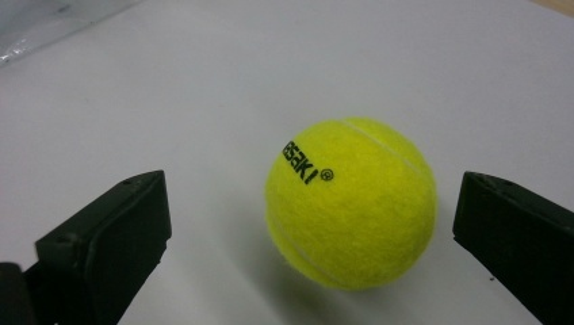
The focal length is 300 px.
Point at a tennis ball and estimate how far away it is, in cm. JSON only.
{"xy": [351, 192], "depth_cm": 8.8}
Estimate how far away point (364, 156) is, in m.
0.09
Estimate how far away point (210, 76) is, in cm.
20.2
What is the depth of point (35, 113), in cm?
19.1
